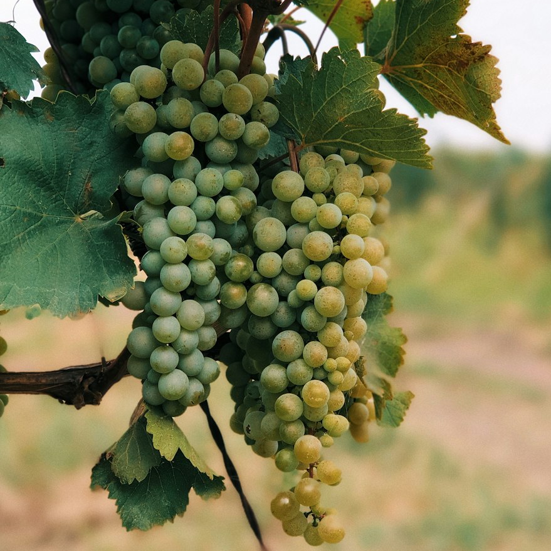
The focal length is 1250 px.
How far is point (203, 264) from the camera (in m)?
0.539
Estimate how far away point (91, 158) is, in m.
0.567
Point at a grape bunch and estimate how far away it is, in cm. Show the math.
Position in the image: (308, 325)
Edges: (288, 531), (321, 156)
Size in the image = √((321 - 288)² + (531 - 156)²) = 376 px
Actual size ≈ 17.0 cm
Distance = focal length · actual size / size in the image = 1250 · 17.0 / 376 = 56.5 cm
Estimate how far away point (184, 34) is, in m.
0.555
